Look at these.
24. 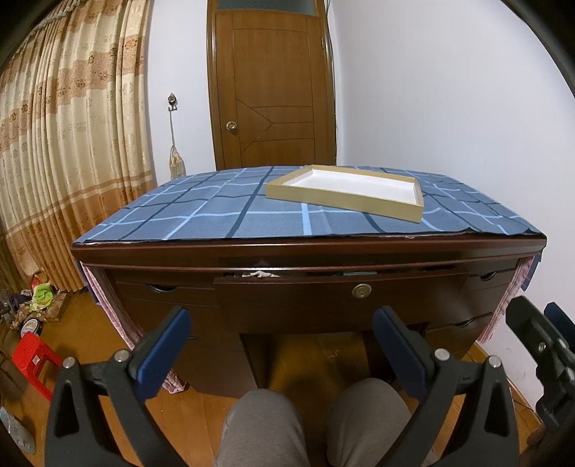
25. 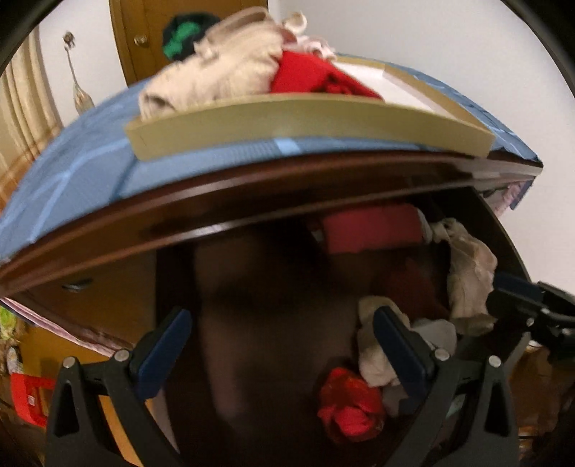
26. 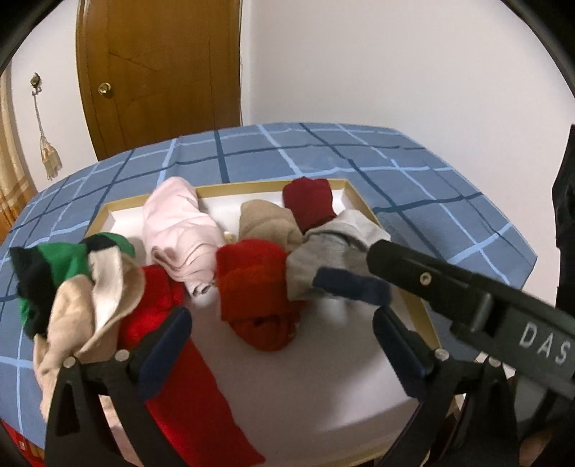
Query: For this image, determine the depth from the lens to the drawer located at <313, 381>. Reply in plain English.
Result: Looking through the camera, the drawer located at <313, 381> is about 0.128 m away.
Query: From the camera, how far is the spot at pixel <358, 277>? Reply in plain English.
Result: Looking through the camera, the spot at pixel <358, 277> is about 0.116 m away.
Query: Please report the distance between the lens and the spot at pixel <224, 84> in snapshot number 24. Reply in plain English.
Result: The spot at pixel <224, 84> in snapshot number 24 has a depth from the camera of 1.126 m.
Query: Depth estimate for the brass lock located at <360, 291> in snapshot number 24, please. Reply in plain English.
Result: The brass lock located at <360, 291> in snapshot number 24 lies at roughly 0.320 m from the camera.
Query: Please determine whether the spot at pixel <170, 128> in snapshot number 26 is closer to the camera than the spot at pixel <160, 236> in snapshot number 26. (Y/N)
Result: N
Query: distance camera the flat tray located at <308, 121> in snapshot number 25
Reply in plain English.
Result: The scene depth at the flat tray located at <308, 121> in snapshot number 25 is 0.116 m.
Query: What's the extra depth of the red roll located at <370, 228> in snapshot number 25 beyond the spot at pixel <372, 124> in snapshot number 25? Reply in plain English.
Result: Along the optical axis, the red roll located at <370, 228> in snapshot number 25 is offset behind the spot at pixel <372, 124> in snapshot number 25 by 0.115 m.
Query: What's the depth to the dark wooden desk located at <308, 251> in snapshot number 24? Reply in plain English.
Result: The scene depth at the dark wooden desk located at <308, 251> in snapshot number 24 is 0.292 m.
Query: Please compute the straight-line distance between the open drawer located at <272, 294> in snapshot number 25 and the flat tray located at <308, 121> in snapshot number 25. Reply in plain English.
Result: Measured point to point, the open drawer located at <272, 294> in snapshot number 25 and the flat tray located at <308, 121> in snapshot number 25 are 0.169 m apart.
